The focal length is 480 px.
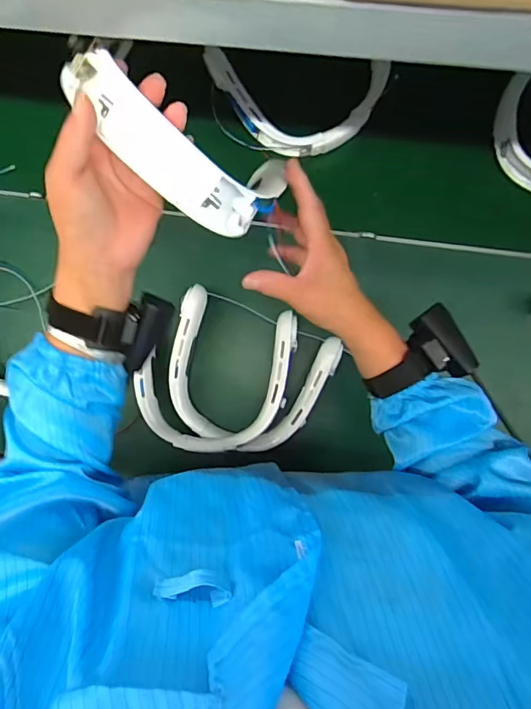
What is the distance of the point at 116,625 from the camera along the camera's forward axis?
0.223m

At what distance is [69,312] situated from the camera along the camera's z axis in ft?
1.255

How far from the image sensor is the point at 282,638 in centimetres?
21.9

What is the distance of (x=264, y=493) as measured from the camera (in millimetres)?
360

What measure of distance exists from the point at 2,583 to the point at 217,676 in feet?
0.474

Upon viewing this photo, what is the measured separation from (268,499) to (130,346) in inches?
7.41

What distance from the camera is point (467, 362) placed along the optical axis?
1.521ft

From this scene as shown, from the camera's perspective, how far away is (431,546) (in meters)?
0.302

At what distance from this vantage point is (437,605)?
10.16 inches

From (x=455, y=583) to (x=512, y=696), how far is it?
64 mm

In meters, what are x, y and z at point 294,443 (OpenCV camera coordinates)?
(0.041, 0.130, 0.689)

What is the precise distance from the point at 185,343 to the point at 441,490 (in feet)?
1.307

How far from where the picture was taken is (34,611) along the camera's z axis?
22.0cm

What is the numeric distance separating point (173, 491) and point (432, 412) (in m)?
0.250

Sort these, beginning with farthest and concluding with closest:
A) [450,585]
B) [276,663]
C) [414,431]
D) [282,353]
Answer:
[282,353]
[414,431]
[450,585]
[276,663]

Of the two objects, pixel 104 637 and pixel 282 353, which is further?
pixel 282 353

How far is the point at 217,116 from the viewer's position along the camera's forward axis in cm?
72.1

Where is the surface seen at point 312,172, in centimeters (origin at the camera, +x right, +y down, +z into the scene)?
(7.7, -30.5, 83.0)

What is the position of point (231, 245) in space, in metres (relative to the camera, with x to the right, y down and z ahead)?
(-0.051, -0.157, 0.700)

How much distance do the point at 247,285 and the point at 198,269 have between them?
279 millimetres

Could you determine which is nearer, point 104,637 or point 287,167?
point 104,637

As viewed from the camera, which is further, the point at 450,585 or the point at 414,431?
the point at 414,431

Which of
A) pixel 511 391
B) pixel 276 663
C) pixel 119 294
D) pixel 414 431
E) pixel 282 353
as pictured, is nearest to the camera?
pixel 276 663
